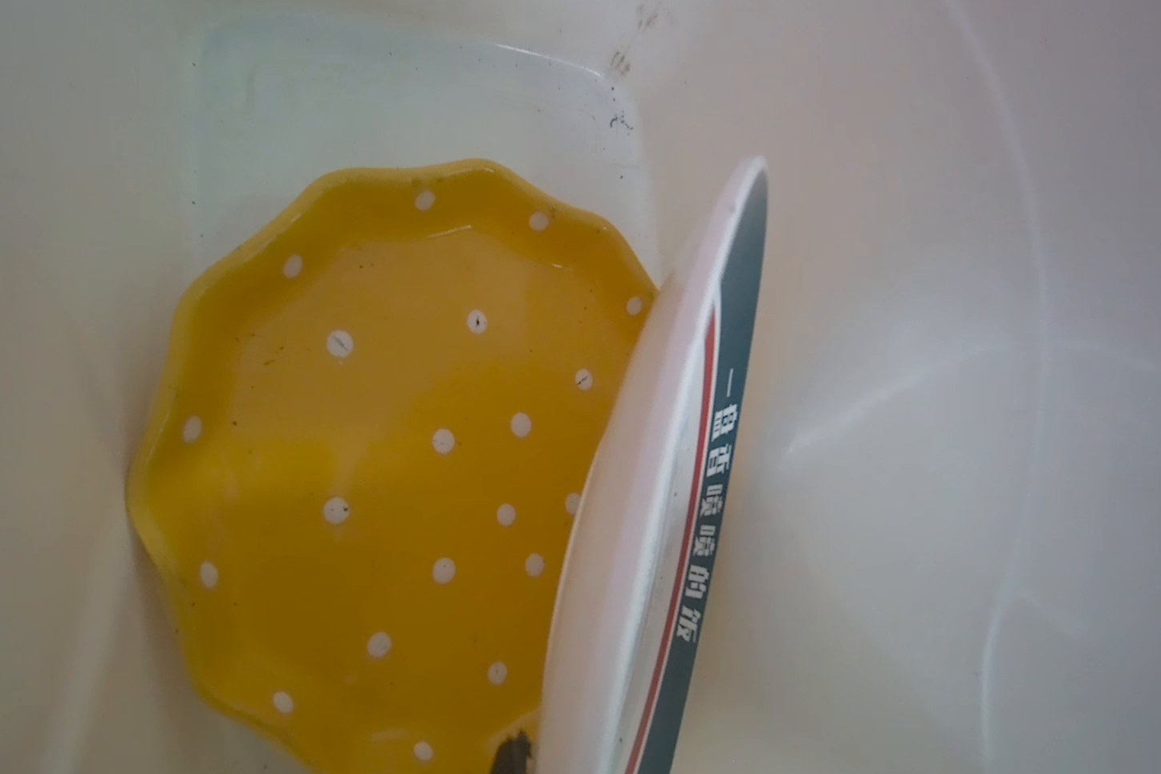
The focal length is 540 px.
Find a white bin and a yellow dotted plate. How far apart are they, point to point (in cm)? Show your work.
White bin: at (1003, 272), depth: about 11.9 cm
Yellow dotted plate: at (403, 345), depth: about 18.8 cm
Gap across the image: about 15.0 cm
Depth gap = 18.8 - 11.9 = 6.9 cm
Straight-line distance = sqrt(gap across the image^2 + depth gap^2) = sqrt(15.0^2 + 6.9^2) = 16.5 cm
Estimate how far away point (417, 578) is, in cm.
18.5
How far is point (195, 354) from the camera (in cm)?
15.8
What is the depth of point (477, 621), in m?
0.191
